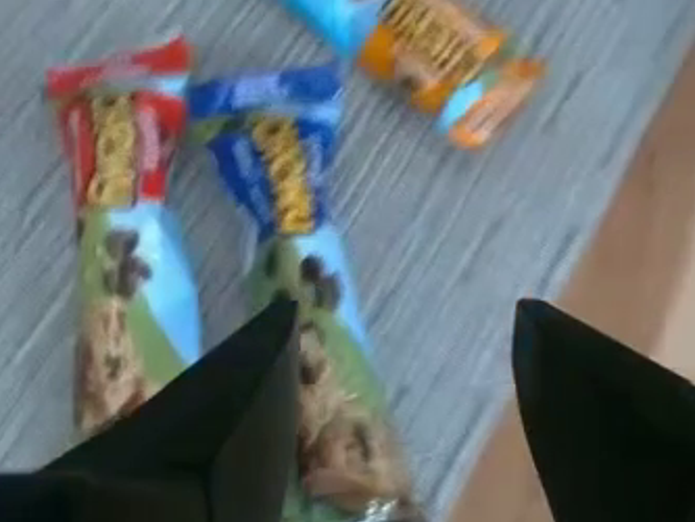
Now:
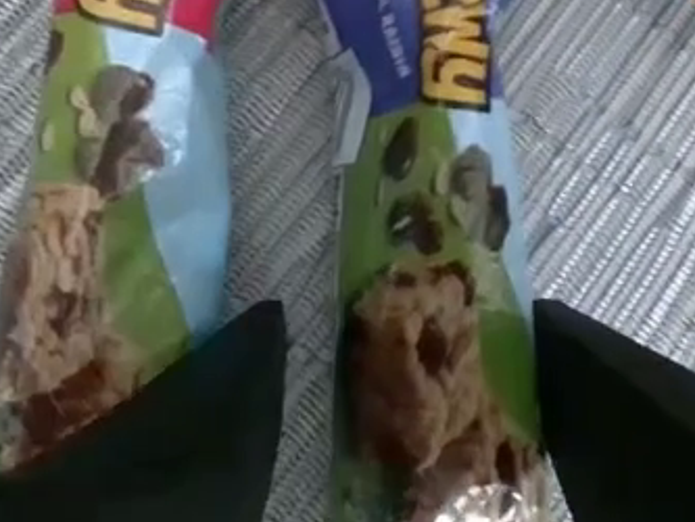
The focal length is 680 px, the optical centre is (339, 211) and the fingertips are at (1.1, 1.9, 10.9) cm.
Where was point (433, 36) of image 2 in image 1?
[280, 196]
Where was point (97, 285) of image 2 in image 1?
[129, 350]
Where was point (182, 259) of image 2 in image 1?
[174, 327]
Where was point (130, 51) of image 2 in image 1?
[122, 219]
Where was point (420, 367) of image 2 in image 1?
[301, 385]
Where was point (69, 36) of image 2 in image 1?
[87, 219]
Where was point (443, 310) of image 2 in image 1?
[308, 349]
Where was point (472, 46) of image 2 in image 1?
[303, 198]
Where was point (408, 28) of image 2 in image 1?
[266, 193]
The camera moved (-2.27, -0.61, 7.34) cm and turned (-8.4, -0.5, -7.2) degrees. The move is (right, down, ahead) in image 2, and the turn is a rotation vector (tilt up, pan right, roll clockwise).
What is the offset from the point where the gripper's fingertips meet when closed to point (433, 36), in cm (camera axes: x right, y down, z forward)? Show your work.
Match in image 1: (280, 196)
Lens distortion: small
Without the rotation = (280, 196) rotated by (8.4, 0.5, 7.2) degrees = (294, 88)
Parallax in x = 294 - 433 = -139 px
Pixels from centre = 294 - 339 = -45 px
Depth = (focal length × move right - pixels from centre × move ahead) / parallax = (680 × (-2.27) - (-45) × 7.34) / (-139) = (-1543.6 - (-330.3)) / (-139) = -1213.3 / (-139) = 8.7 cm
Right of the camera = (x - centre x) × depth / focal length = (433 - 339) × 8.7 / 680 = 1.2 cm
Down from the camera = (y - centre y) × depth / focal length = (36 - 211) × 8.7 / 680 = -2.2 cm
Offset = (right, down, depth) - fingertips = (1.2, -2.2, 8.7) - (1.1, 1.9, 10.9) = (0.1, -4.1, -2.2) cm
Between the fingers? no
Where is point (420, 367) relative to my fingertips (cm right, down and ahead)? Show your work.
Match in image 1: (301, 385)
Lens distortion: small
Without the rotation = (301, 385) rotated by (8.4, 0.5, 7.2) degrees = (293, 277)
Parallax in x = 293 - 420 = -127 px
Pixels from centre = 293 - 339 = -46 px
Depth = (focal length × move right - pixels from centre × move ahead) / parallax = (680 × (-2.27) - (-46) × 7.34) / (-127) = (-1543.6 - (-337.64)) / (-127) = -1205.96 / (-127) = 9.5 cm
Right of the camera = (x - centre x) × depth / focal length = (420 - 339) × 9.5 / 680 = 1.1 cm
Down from the camera = (y - centre y) × depth / focal length = (367 - 211) × 9.5 / 680 = 2.2 cm
Offset = (right, down, depth) - fingertips = (1.1, 2.2, 9.5) - (1.1, 1.9, 10.9) = (0.0, 0.3, -1.4) cm
Between the fingers? yes
